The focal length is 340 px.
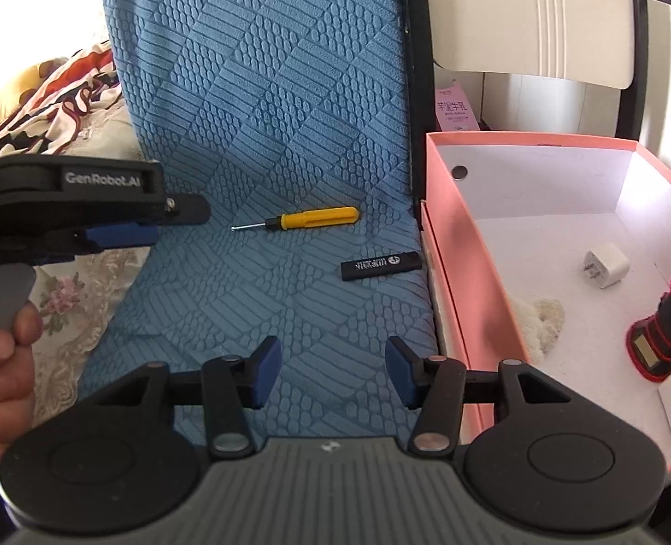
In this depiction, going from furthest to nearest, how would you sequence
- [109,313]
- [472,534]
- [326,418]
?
[109,313], [326,418], [472,534]

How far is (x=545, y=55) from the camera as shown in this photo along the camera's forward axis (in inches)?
8.92

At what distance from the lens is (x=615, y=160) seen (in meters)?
0.29

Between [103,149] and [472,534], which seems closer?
[472,534]

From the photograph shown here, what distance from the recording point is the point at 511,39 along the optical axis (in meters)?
0.22

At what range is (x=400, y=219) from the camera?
1.247 feet

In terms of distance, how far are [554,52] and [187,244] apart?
489 millimetres

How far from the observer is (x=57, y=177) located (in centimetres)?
9.2

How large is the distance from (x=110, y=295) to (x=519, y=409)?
0.46 meters

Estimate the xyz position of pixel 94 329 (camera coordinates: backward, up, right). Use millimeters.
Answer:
(-344, -72, -300)

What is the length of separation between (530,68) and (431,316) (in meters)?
0.26

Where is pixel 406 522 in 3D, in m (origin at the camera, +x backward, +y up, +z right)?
(-0.039, -0.037, 0.010)

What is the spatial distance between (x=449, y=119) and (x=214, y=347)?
3.689ft

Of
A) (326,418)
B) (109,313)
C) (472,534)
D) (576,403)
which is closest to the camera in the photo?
(472,534)

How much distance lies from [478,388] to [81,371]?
0.42 meters

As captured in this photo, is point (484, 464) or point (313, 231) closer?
point (484, 464)

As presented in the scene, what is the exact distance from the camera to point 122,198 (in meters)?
0.12

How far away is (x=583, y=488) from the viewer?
3.8cm

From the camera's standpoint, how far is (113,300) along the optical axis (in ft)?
1.25

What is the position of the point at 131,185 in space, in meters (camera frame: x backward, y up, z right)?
(-0.123, 0.037, -0.087)

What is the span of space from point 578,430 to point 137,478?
0.275ft

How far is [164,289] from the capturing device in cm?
41.1
